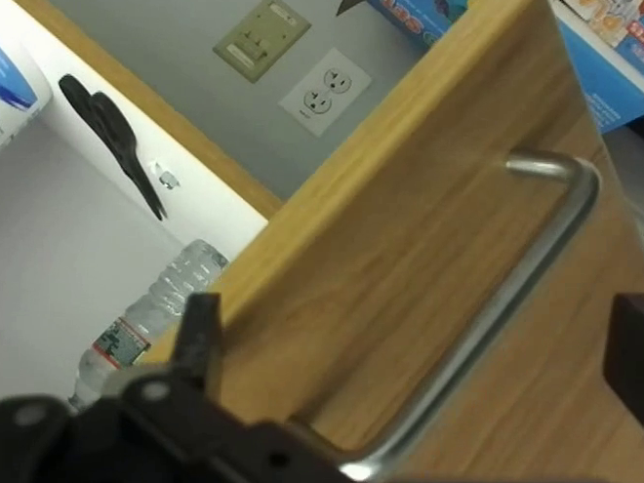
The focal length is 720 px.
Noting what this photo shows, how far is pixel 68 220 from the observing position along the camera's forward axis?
0.774 metres

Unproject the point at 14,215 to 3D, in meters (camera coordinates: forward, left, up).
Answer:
(0.767, 0.340, 0.029)

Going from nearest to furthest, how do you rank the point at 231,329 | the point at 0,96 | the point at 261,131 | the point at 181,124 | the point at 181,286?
the point at 231,329 → the point at 181,124 → the point at 0,96 → the point at 181,286 → the point at 261,131

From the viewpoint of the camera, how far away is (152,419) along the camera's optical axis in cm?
10.7

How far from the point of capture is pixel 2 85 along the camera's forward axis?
58.6 centimetres

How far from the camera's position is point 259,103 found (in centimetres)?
88.9

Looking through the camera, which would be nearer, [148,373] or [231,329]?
[148,373]

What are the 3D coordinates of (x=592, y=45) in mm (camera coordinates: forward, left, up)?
(661, -242, 177)

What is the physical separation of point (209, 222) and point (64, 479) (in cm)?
51.6

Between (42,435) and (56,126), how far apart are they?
714mm

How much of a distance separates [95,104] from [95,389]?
0.876 feet

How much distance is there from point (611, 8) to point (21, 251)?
63.7cm

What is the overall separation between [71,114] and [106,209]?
6.25 inches

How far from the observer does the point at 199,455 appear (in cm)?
9.4

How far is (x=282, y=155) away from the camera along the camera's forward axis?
87.5cm

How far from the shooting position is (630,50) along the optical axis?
26.25 inches

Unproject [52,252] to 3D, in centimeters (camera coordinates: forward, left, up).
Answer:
(76.3, 29.5, -1.2)

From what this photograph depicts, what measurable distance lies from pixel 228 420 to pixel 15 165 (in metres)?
0.762

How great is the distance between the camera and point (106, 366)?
2.109 feet

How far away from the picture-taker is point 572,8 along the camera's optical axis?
0.663 meters

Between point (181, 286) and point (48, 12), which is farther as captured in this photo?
point (181, 286)

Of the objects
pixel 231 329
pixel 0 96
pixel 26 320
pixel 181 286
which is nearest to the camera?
pixel 231 329

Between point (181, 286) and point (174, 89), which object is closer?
point (181, 286)
